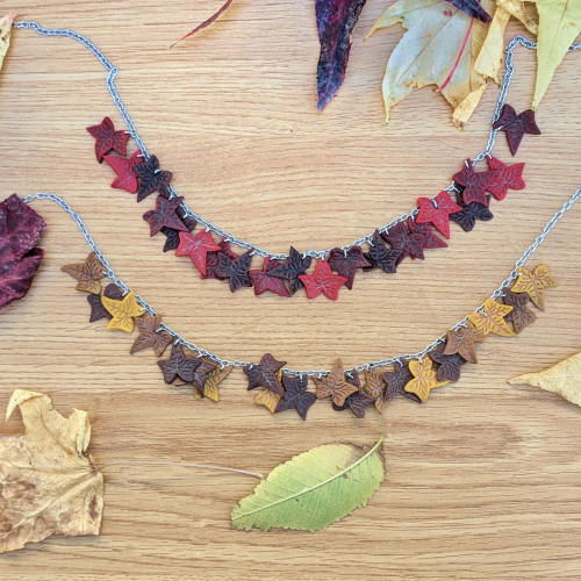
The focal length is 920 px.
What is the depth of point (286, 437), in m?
0.409
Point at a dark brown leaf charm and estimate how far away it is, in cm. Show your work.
Pixel: (152, 179)
Endpoints: (149, 158), (153, 191)
Apparent size = sqrt((153 - 149)**2 + (191 - 158)**2) = 33 px
Physical size ~ 1.5 cm
Distance from the camera = focal length * physical size / apparent size = 920 * 1.5 / 33 = 41.8 cm
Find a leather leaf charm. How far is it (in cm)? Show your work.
Pixel: (492, 318)
Endpoints: (468, 315), (511, 329)
Apparent size = sqrt((511 - 468)**2 + (329 - 315)**2) = 45 px
Physical size ~ 2.0 cm
Distance from the camera = focal length * physical size / apparent size = 920 * 2.0 / 45 = 40.9 cm
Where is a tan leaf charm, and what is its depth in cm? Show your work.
Pixel: (533, 284)
Endpoints: (518, 269), (544, 294)
Apparent size = sqrt((544 - 518)**2 + (294 - 269)**2) = 36 px
Physical size ~ 1.6 cm
Distance from the camera = focal length * physical size / apparent size = 920 * 1.6 / 36 = 40.9 cm
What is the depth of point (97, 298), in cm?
41.2
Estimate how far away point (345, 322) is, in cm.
41.3
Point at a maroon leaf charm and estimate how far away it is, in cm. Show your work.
Pixel: (477, 183)
Endpoints: (452, 178), (497, 186)
Apparent size = sqrt((497 - 452)**2 + (186 - 178)**2) = 46 px
Physical size ~ 2.1 cm
Distance from the camera = focal length * physical size / apparent size = 920 * 2.1 / 46 = 42.0 cm
